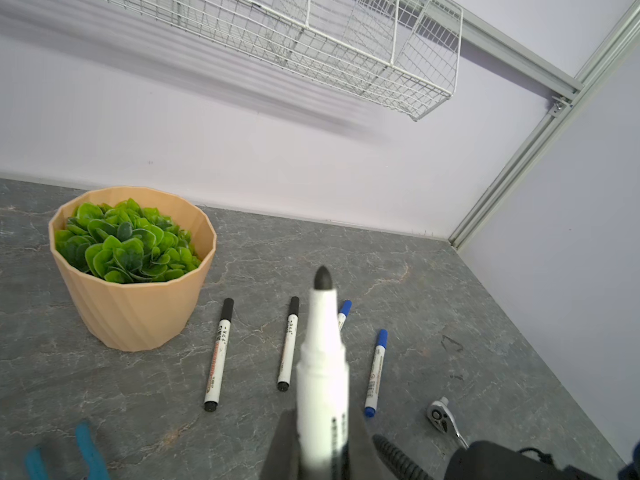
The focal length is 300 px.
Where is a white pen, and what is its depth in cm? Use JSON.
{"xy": [216, 372], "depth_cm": 32.8}
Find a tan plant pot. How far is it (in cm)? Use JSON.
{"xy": [134, 315], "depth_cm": 26.6}
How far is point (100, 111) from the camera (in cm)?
43.3
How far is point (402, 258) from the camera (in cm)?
66.9
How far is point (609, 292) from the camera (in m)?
0.572
